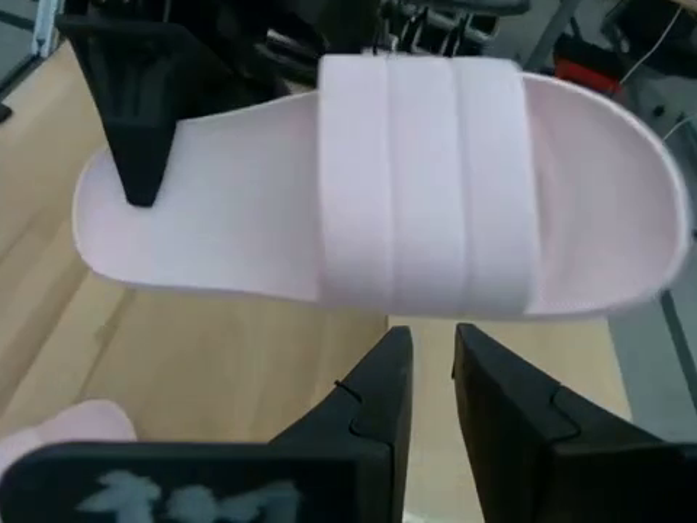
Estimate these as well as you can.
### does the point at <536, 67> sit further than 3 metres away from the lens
No.

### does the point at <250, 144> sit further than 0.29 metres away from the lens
No.

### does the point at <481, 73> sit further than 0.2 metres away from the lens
No.

